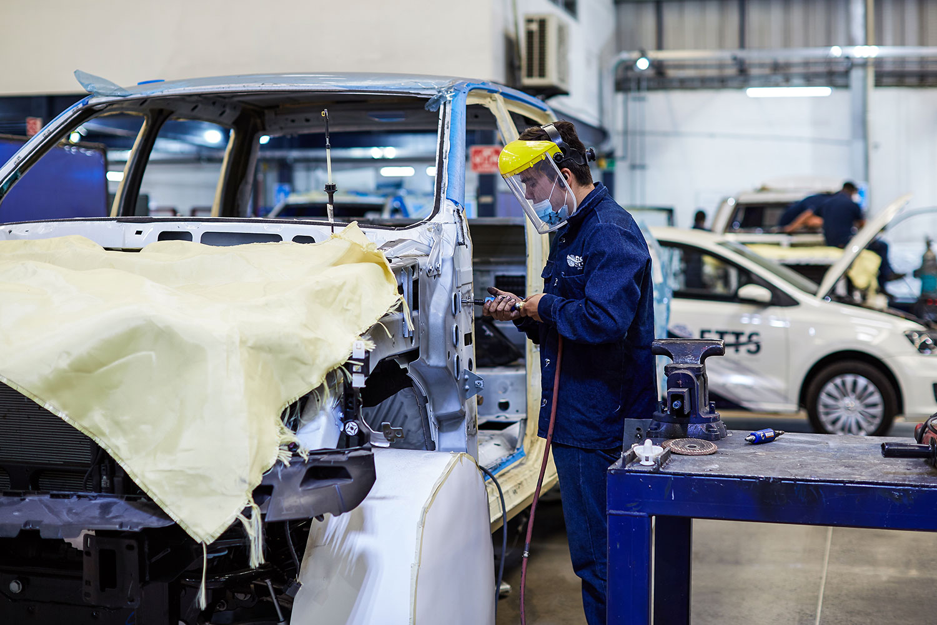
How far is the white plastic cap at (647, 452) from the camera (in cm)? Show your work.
Edge pixels: (632, 447), (654, 463)
Actual size ≈ 6.9 cm
Size in the image = √((654 − 632)² + (463 − 447)²) = 27 px
Focal length ≈ 920 px
Distance from the camera = focal length × actual size / size in the image = 920 × 6.9 / 27 = 235.1 cm
